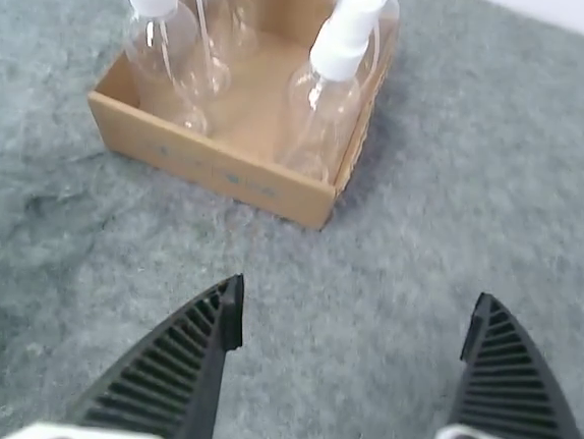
- hey which is further back, the point at (568,107) or the point at (41,384)
Answer in a sentence.
- Measured from the camera, the farther of the point at (568,107) and the point at (41,384) is the point at (568,107).
- Looking at this photo, what's the depth of the point at (190,118)? No need to be exact. Answer in a sentence.
- From the viewpoint of this photo, the point at (190,118) is 32 cm away.
- What's the distance from my viewpoint to the point at (99,56)? No need to be exact. Answer in a sentence.
- The picture puts the point at (99,56) at a depth of 36 cm.
- which is deeper the point at (514,217) or the point at (290,347)
Answer in a sentence.
- Measured from the camera, the farther of the point at (514,217) and the point at (290,347) is the point at (514,217).
